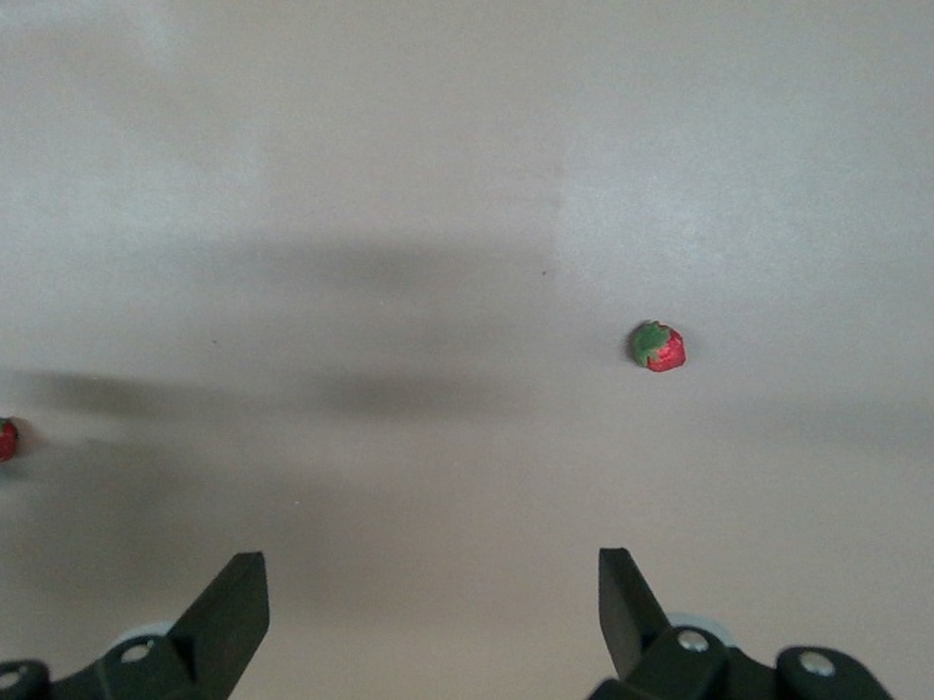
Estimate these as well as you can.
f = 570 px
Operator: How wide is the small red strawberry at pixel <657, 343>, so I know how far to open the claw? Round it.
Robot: 3 centimetres
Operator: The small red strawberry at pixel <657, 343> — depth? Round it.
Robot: 36 centimetres
